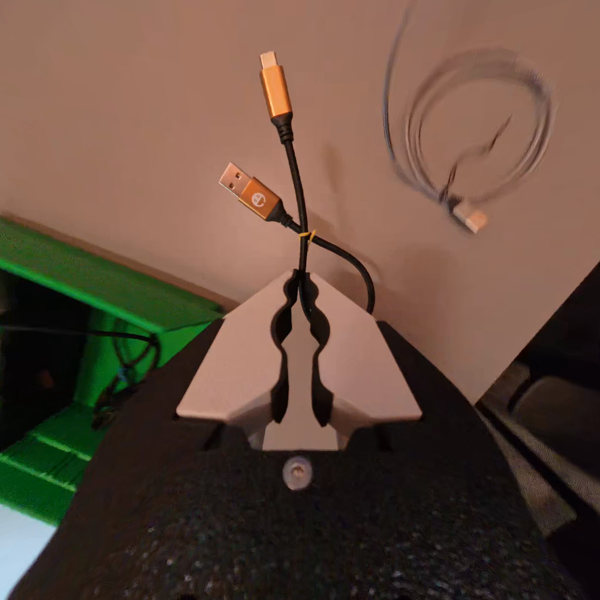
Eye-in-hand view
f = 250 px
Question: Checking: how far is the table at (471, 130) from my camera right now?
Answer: Its depth is about 0.202 metres.

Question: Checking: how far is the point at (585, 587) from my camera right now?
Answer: Its depth is about 0.272 metres.

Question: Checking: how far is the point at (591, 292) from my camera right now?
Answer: Its depth is about 0.271 metres.

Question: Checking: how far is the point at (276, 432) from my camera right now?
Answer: Its depth is about 0.286 metres.

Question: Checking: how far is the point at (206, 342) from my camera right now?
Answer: Its depth is about 0.086 metres.

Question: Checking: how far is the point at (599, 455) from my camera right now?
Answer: Its depth is about 0.273 metres.

